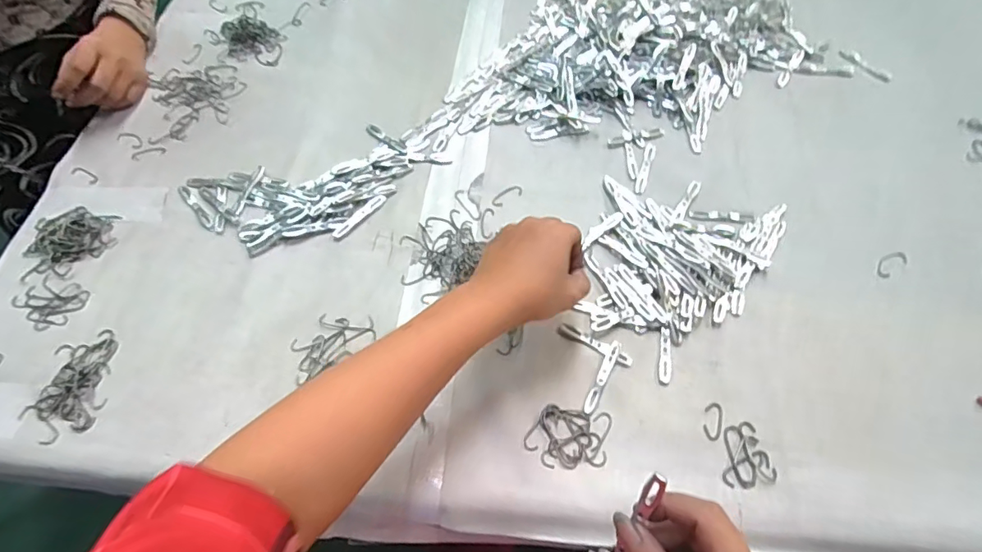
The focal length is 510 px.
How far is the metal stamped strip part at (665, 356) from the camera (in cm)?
45.9
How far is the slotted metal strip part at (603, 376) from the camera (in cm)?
44.9
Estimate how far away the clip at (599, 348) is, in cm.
46.1
